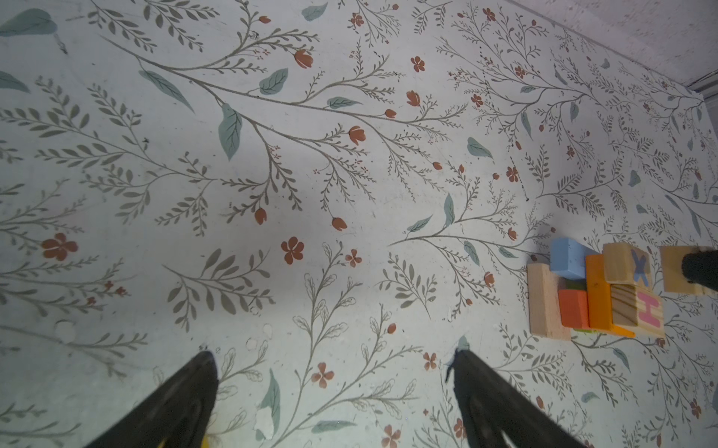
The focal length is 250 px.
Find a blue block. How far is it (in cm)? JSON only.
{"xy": [569, 252], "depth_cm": 21.9}
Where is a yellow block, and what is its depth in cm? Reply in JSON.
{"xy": [599, 288], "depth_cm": 20.6}
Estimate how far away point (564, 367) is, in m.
0.229
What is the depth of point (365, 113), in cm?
22.0
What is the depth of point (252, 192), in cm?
17.7
